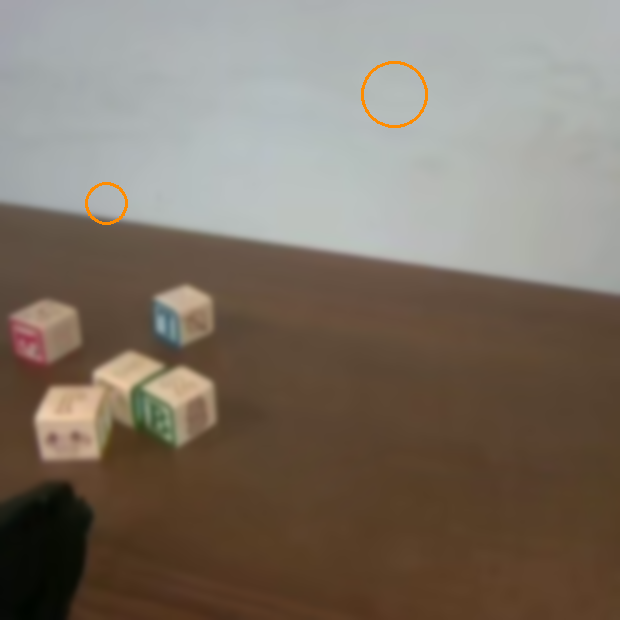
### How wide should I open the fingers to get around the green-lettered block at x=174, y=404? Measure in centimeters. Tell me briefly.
Roughly 5.1 cm.

